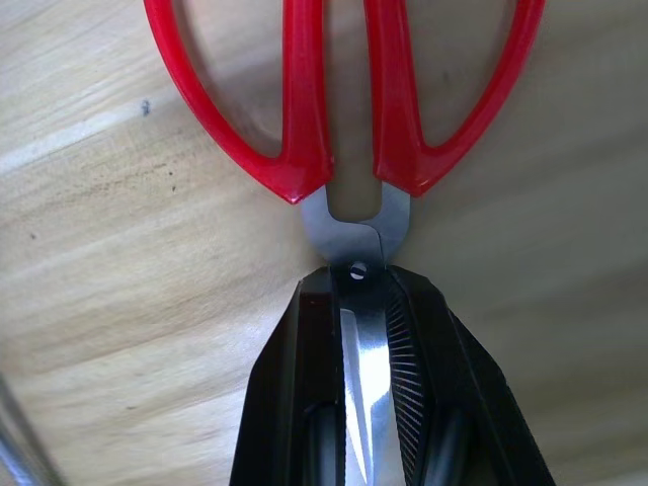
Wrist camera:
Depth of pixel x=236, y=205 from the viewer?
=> 4.2 inches
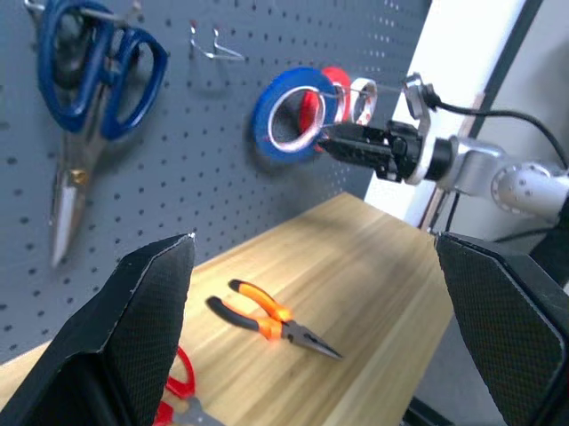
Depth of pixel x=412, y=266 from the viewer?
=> 22.0 inches
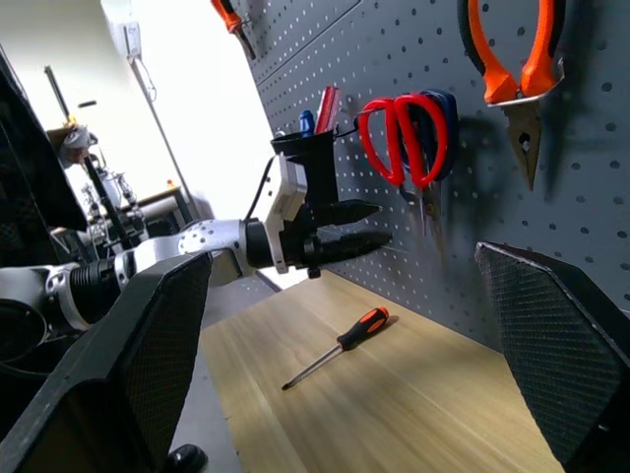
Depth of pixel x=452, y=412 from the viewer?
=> 14.6 inches
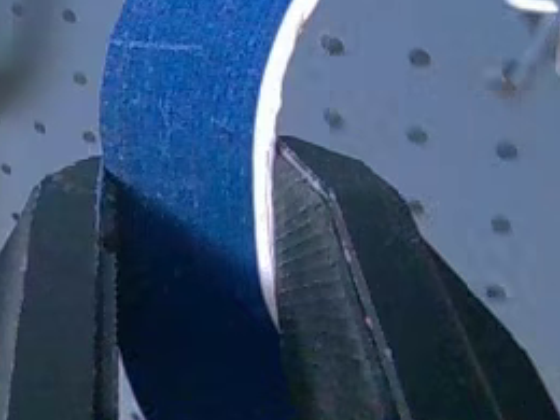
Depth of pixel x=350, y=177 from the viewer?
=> 3.6 inches
